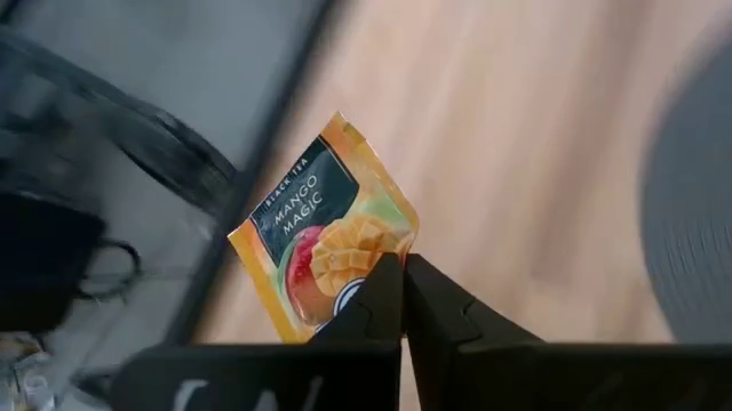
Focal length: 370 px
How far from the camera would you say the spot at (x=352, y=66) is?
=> 36 centimetres
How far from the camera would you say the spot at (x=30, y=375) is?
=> 185 centimetres
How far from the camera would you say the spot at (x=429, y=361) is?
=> 8 centimetres
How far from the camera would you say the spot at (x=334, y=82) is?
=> 36 centimetres
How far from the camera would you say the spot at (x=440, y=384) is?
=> 7 centimetres
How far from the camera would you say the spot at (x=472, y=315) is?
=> 7 centimetres
